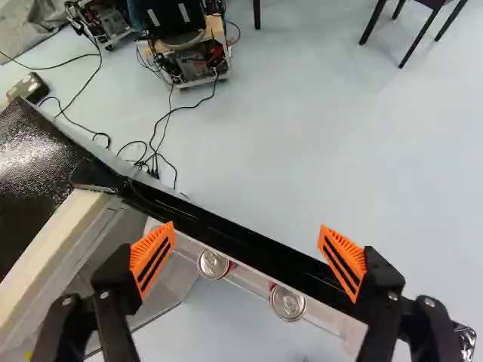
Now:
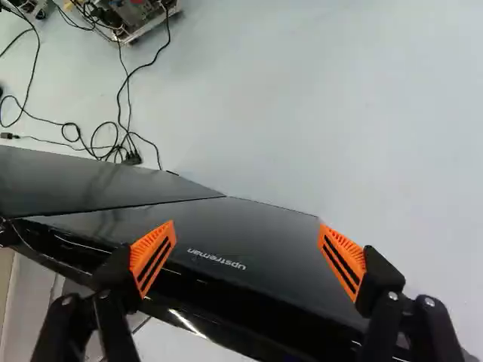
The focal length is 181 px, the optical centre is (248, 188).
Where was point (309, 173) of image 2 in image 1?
[308, 222]
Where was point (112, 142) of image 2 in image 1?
[137, 157]
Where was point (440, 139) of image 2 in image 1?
[421, 214]
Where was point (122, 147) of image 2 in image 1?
[145, 164]
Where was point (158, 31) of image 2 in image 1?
[206, 87]
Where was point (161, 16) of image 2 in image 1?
[212, 78]
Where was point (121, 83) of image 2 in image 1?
[163, 115]
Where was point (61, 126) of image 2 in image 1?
[94, 134]
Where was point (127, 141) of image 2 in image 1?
[151, 160]
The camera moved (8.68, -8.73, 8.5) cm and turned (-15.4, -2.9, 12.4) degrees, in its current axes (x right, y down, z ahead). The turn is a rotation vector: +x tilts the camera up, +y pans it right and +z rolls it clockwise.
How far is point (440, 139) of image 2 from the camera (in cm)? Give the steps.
In image 1: (421, 214)
Lens distortion: too large to triangulate
Depth ≈ 78.4 cm
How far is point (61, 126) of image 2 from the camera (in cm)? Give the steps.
In image 1: (94, 134)
Lens distortion: too large to triangulate
Depth ≈ 127.0 cm
